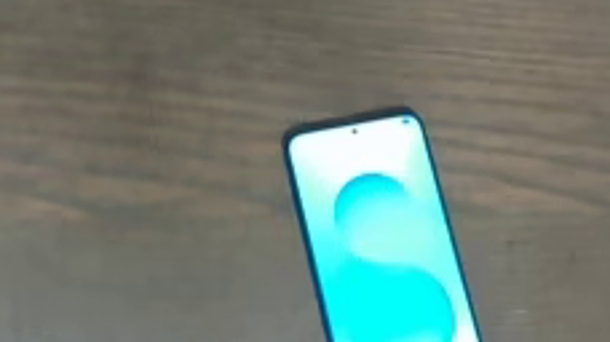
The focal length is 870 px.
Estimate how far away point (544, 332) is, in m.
0.449
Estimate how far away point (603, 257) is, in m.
0.468
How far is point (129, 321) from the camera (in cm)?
40.5
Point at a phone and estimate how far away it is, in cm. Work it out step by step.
Position in the image: (405, 340)
Opposite edges: (316, 291), (459, 256)
Apparent span = √((459 - 316)² + (291 - 256)²) = 147 px
Actual span ≈ 7.5 cm
Distance from the camera = focal length · actual span / apparent span = 870 · 7.5 / 147 = 44.4 cm
